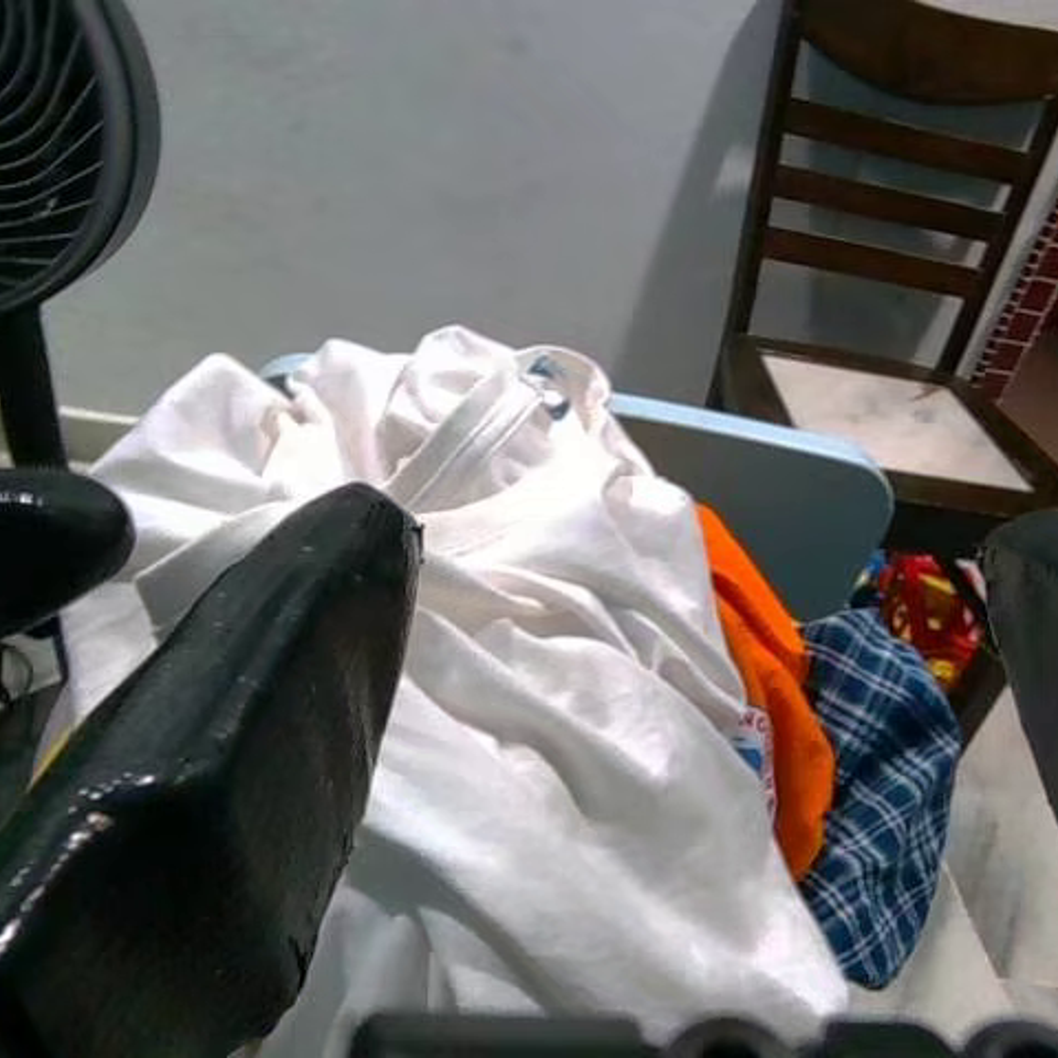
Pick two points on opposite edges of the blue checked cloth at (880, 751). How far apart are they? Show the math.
Physical size: about 14.6 cm
Edges: (879, 986), (882, 624)
Size in the image = sqrt((882 - 879)^2 + (986 - 624)^2) = 362 px
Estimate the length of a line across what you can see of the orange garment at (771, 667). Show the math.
Physical size: about 14.1 cm
Edges: (740, 545), (819, 852)
Size in the image = sqrt((819 - 740)^2 + (852 - 545)^2) = 317 px
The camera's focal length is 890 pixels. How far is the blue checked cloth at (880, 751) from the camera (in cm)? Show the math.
Distance from the camera = focal length * physical size / size in the image = 890 * 14.6 / 362 = 35.9 cm
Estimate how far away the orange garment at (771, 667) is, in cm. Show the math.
Distance from the camera = focal length * physical size / size in the image = 890 * 14.1 / 317 = 39.6 cm
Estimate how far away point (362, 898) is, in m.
0.20
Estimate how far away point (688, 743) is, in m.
0.27
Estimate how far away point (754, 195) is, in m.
1.12
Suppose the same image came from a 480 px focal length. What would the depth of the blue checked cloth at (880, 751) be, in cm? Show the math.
Distance from the camera = focal length * physical size / size in the image = 480 * 14.6 / 362 = 19.4 cm
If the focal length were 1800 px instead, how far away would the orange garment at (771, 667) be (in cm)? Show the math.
Distance from the camera = focal length * physical size / size in the image = 1800 * 14.1 / 317 = 80.1 cm
